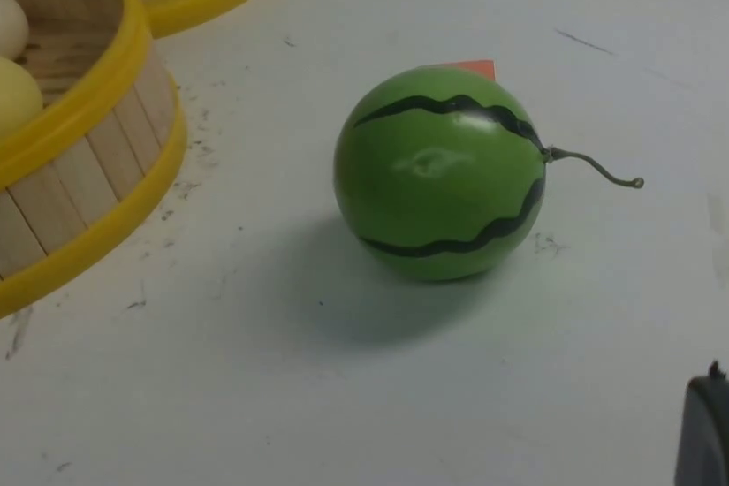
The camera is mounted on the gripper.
Q1. Not the length, the width: how wide is the green ball, in cm? Round it.
A1. ~7 cm

Q2. I'd like the distance from the camera to the green ball. (Unit: cm) Round it.
A2. ~25 cm

